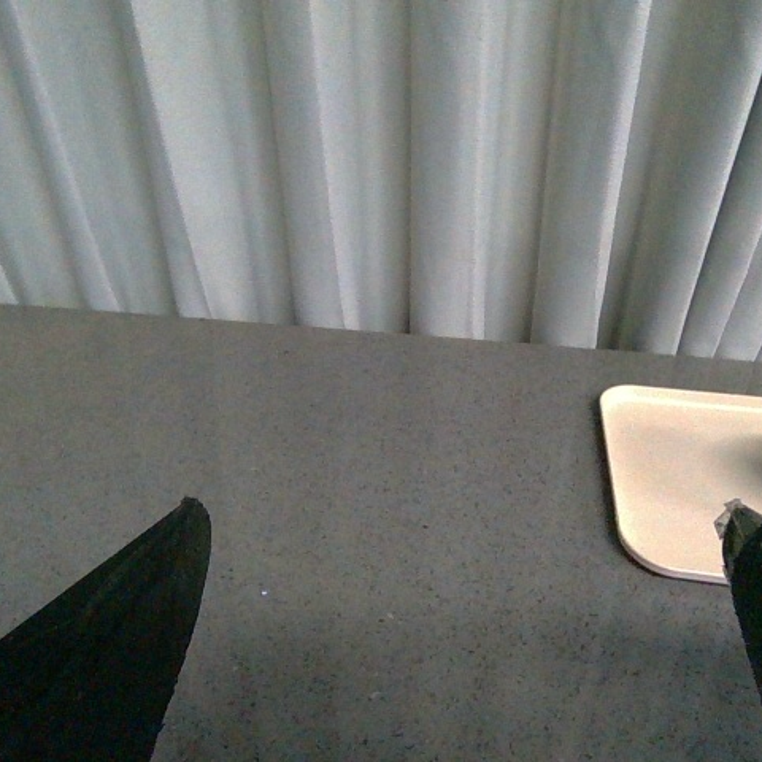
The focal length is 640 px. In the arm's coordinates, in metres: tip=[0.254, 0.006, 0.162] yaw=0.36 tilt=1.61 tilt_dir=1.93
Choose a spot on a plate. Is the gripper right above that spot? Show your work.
Plate: pixel (691, 478)
Spot straight below the gripper: below the picture
Gap right in the picture ≈ 0.223 m
Gap up in the picture ≈ 0.323 m
Picture right, in the arm's axes = (cos(yaw), sin(yaw)) = (cos(0.36), sin(0.36)) = (0.936, 0.352)
Picture up, in the arm's axes = (-sin(yaw), cos(yaw)) = (-0.352, 0.936)
Move = gap right × picture right + gap up × picture up = 0.223 × (0.936, 0.352) + 0.323 × (-0.352, 0.936) = (0.095, 0.381) m
Goal = tip + move = (0.254, 0.006) + (0.095, 0.381) = (0.349, 0.387) m
Distance to move = √(0.095² + 0.381²) = 0.393 m
Lined up (within 0.02 m)? 0.393 ≥ 0.02, so no
